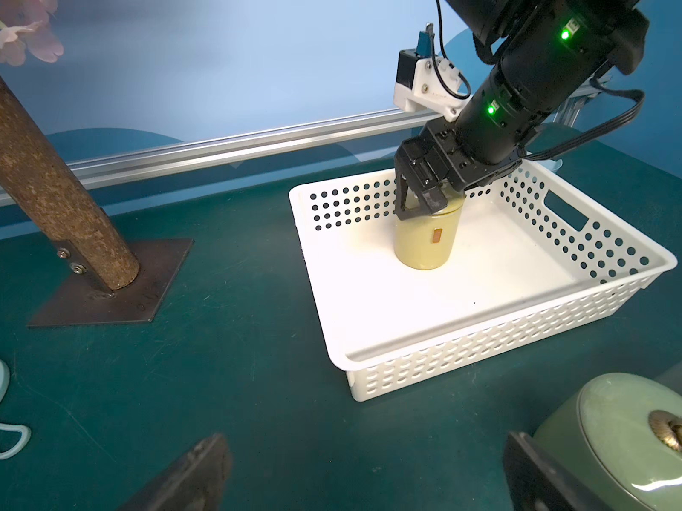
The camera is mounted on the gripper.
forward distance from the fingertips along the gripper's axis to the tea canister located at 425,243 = 25.8 cm
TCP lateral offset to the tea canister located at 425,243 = right: 6.9 cm
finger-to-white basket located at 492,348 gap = 21.8 cm
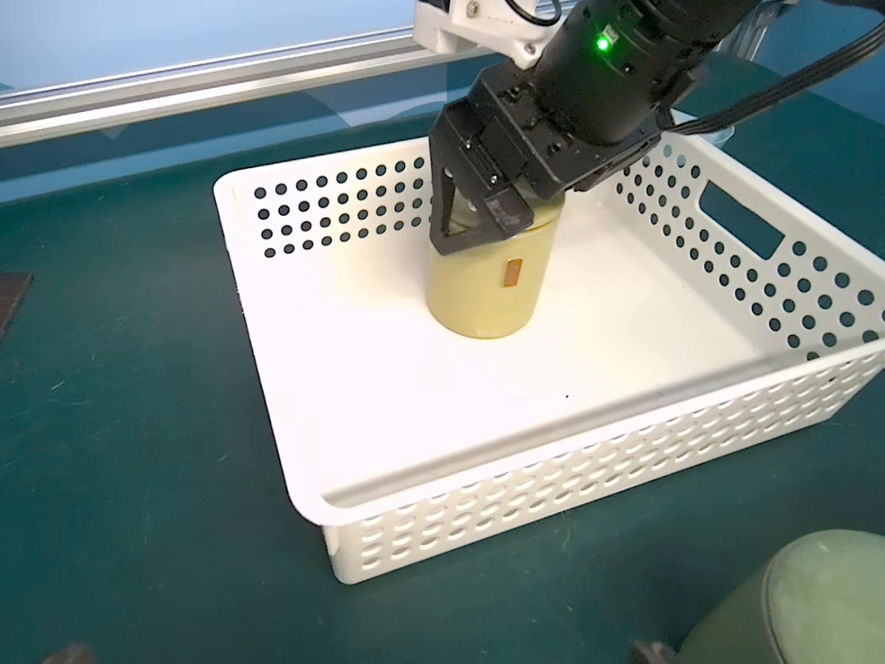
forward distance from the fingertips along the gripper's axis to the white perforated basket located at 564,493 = 14.9 cm
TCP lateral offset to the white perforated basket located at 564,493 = right: 10.0 cm
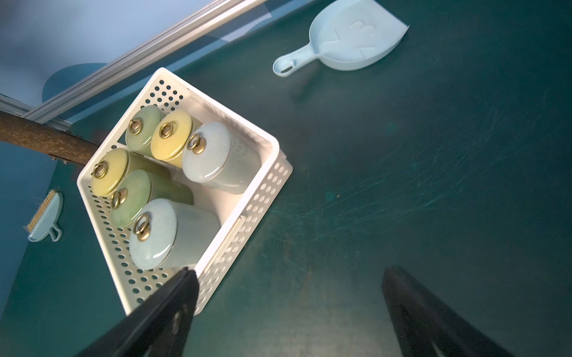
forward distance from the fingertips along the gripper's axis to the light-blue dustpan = 32.1 cm
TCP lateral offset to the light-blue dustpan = right: 11.1 cm
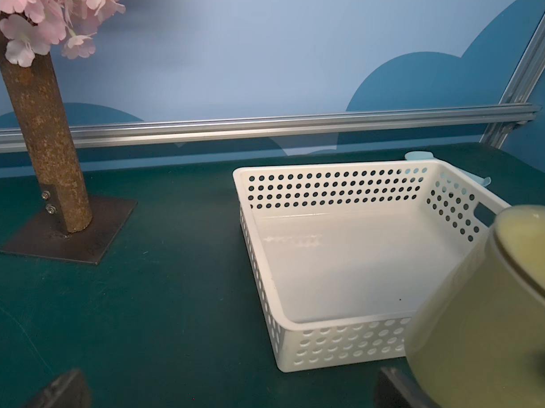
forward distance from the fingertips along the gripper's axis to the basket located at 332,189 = 36.0 cm
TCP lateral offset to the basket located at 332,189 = right: 15.5 cm
